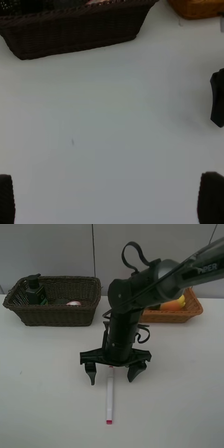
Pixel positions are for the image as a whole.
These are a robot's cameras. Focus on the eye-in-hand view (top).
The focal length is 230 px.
> Still short of the dark basket near (67, 35) after the jaws advance 6 in straight ahead?
yes
> How should I move — left/right, up/down — so the gripper aims at the dark basket near (67, 35)? Tell me briefly.
Shift 2.0 in to the left and 1.4 in up.
